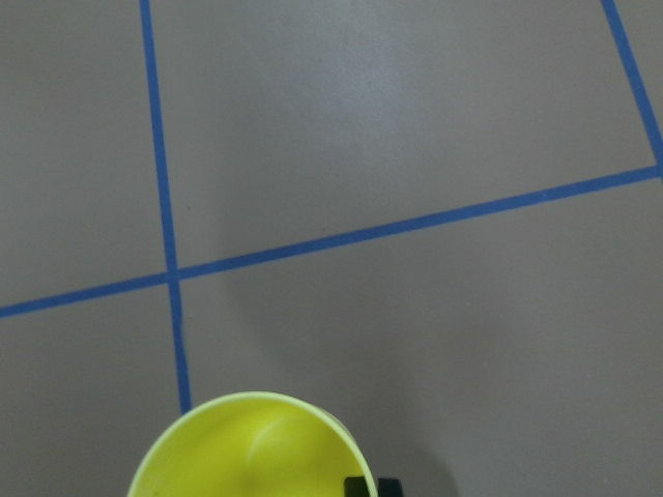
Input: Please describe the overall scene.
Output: The photo shows a plain grey surface crossed by blue lines that form a grid. A rounded yellow object, resembling a cup or bowl, is partly visible at the bottom edge, with a small dark item beside it. The rest of the surface is empty.
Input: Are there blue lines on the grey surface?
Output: Yes, there are.
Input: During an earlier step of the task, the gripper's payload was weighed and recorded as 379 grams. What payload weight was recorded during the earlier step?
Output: The recorded payload weight was 379 grams.
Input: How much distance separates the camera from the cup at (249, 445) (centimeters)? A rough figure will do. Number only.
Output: 26
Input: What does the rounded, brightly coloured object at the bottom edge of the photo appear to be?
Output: A yellow cup or bowl.
